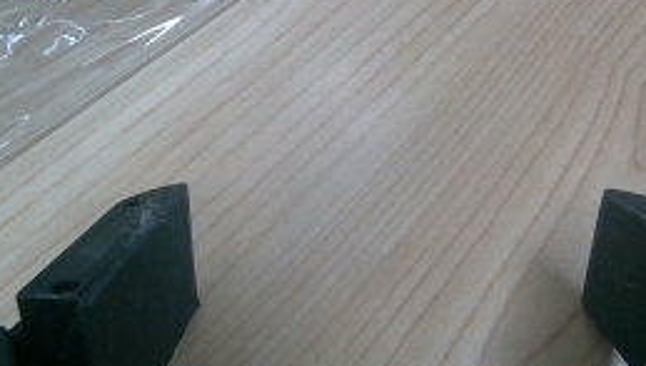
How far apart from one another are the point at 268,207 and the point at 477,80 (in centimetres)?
5.9

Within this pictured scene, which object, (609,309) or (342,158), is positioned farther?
(342,158)

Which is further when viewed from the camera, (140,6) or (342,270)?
(140,6)

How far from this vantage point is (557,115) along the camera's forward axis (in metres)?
0.12

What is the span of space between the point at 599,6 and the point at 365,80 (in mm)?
67

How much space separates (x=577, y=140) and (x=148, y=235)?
94mm

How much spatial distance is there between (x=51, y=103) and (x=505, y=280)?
0.11 meters

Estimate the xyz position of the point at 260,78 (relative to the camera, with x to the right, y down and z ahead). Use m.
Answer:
(-0.015, -0.025, 0.131)

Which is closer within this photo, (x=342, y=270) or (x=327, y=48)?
(x=342, y=270)

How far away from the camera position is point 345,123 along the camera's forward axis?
124mm

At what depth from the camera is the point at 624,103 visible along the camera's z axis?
0.12m

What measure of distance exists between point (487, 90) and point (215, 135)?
6.4cm

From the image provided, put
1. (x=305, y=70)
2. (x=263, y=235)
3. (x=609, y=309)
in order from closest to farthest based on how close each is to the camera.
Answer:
(x=609, y=309), (x=263, y=235), (x=305, y=70)

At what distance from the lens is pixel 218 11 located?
0.466 ft

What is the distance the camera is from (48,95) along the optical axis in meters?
0.13

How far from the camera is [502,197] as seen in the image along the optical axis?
11.4 centimetres

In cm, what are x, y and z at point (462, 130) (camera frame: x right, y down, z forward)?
(3.2, -1.2, 12.3)

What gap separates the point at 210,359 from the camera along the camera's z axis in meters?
0.10

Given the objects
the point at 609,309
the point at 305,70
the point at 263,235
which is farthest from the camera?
the point at 305,70

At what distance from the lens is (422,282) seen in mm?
106

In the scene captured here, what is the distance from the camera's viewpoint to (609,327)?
0.09 metres

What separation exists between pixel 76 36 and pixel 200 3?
3.2 cm

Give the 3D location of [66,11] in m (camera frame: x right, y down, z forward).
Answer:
(-0.066, -0.044, 0.143)
